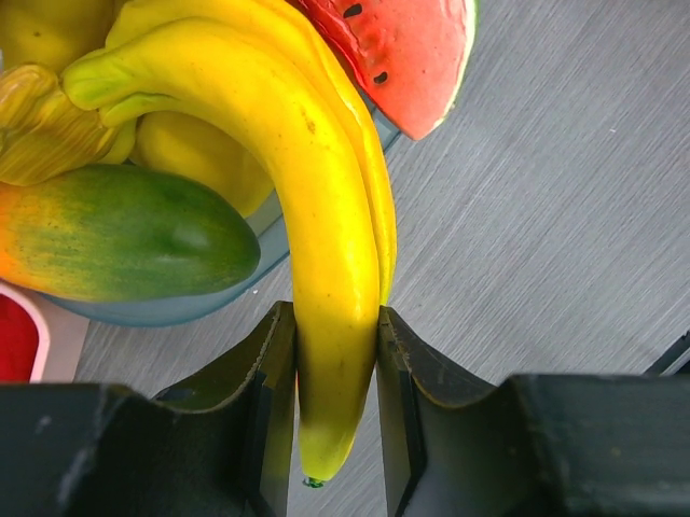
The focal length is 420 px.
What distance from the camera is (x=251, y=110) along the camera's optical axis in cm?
12.1

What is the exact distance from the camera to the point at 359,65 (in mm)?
160

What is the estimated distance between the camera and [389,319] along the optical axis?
0.12 metres

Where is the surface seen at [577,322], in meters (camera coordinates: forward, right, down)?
(0.331, 0.182, 0.049)

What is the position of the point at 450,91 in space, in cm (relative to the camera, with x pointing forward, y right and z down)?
(15.8, 3.9, -6.4)

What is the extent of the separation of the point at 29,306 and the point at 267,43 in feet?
0.57

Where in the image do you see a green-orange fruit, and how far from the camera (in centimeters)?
(119,232), 16.0 centimeters

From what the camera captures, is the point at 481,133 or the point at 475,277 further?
the point at 475,277

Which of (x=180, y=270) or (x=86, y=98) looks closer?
(x=86, y=98)

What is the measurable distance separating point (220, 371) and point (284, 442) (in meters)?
0.03

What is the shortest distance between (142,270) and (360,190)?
9.7 centimetres

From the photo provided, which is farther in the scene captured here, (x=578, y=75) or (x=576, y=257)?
(x=576, y=257)

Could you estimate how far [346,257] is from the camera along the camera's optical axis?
12.3 centimetres

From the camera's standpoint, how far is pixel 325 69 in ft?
0.43

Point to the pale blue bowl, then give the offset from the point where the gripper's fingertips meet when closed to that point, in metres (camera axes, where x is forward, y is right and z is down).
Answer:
[216, 307], offset (0.063, -0.062, 0.005)

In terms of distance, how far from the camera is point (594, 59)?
259 millimetres

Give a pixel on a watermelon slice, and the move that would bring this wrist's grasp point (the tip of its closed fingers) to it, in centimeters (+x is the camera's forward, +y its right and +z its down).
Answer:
[410,54], offset (0.4, 2.7, -9.4)

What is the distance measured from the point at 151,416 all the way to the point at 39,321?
0.704 ft

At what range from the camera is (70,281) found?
0.16 metres

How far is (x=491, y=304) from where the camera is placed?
1.047 feet
